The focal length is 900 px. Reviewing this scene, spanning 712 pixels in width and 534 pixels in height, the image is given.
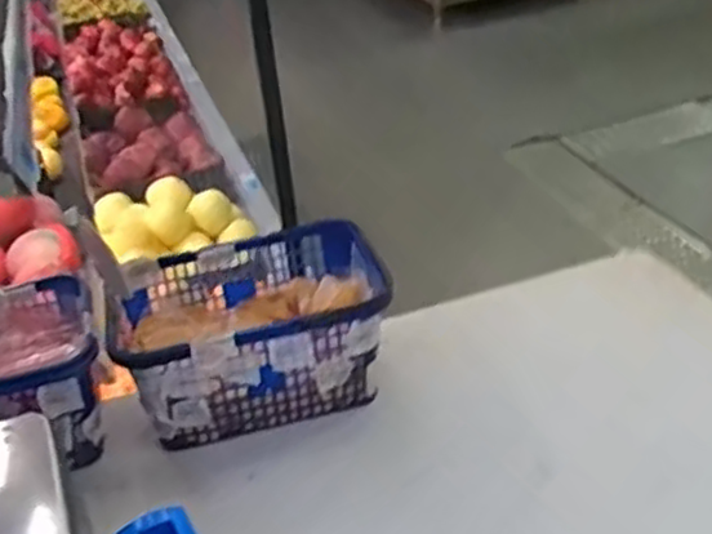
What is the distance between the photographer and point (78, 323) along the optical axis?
0.88 metres

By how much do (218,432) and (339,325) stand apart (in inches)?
6.33

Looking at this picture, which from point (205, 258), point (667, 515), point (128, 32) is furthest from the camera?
point (128, 32)

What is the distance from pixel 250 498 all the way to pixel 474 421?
0.732ft

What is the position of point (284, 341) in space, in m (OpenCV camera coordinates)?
(-0.065, 0.068, 0.821)

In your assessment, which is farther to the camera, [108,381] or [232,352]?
[108,381]

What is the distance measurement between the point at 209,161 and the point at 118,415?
1191mm

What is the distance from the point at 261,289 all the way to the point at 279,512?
0.853 feet

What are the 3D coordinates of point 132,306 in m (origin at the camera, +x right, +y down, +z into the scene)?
(-0.236, 0.042, 0.940)

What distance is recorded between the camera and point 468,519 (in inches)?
31.26

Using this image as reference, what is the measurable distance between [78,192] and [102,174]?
466 millimetres

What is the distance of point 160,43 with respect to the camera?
2846 mm

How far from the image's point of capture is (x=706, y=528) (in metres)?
0.73

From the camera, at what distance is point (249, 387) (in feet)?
2.75

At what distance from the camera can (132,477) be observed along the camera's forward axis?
814mm

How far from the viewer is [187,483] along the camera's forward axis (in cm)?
83.0

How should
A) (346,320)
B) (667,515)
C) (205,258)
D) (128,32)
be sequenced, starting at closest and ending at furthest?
(667,515) → (346,320) → (205,258) → (128,32)

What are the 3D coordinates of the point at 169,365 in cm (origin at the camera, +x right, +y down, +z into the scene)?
(-16.8, 8.9, 80.3)

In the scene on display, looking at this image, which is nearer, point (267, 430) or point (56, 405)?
point (56, 405)

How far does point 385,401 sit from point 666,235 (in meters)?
1.87

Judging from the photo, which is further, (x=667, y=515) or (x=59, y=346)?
(x=59, y=346)

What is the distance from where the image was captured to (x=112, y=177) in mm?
1928

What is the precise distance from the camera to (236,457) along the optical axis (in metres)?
0.87
